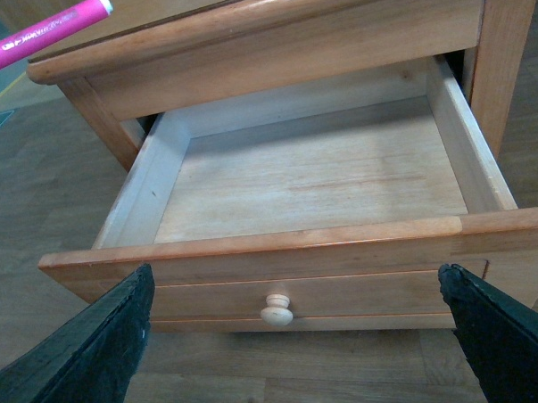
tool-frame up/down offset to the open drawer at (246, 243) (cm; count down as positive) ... +8.1
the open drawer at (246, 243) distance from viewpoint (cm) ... 24.3
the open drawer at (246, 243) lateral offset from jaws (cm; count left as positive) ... +2.0
